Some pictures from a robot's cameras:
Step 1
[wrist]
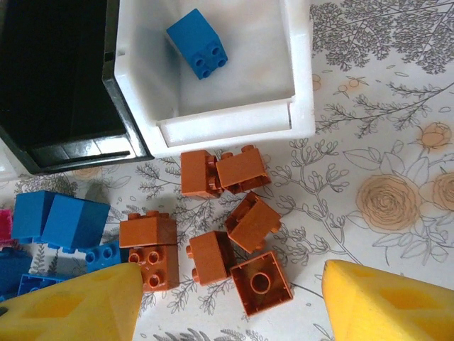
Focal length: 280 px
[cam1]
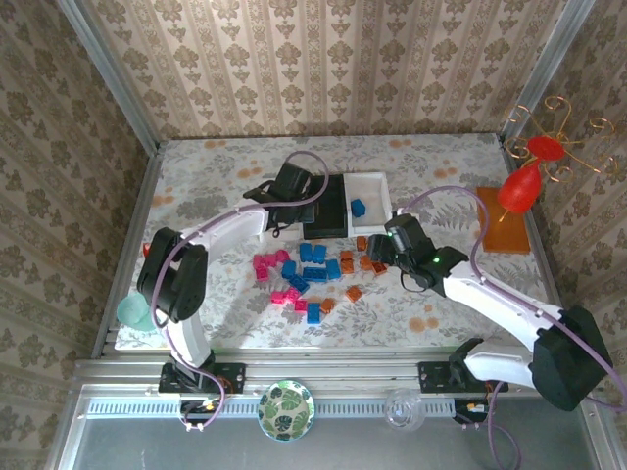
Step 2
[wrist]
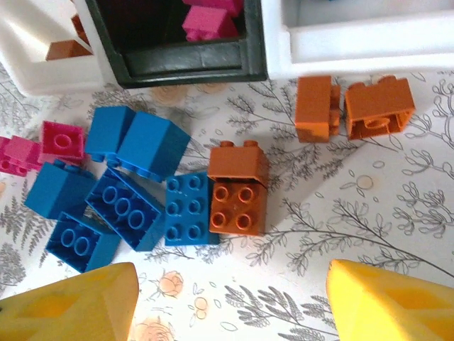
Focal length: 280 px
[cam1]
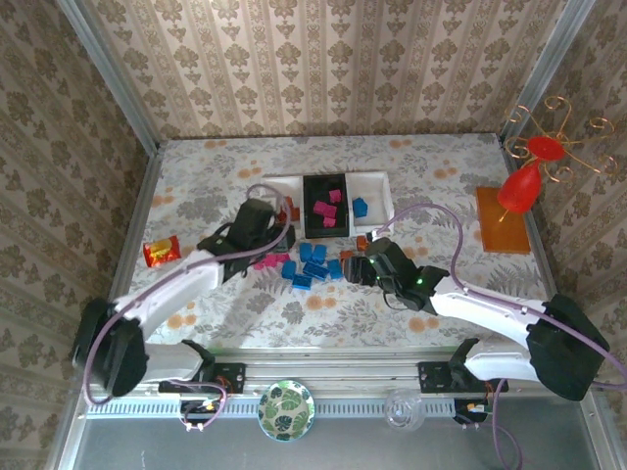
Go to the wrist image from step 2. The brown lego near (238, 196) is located 3.1 inches from the end effector's fingertips.
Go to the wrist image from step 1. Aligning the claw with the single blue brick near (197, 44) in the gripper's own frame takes 1.0 inches to the left and 2.7 inches up.
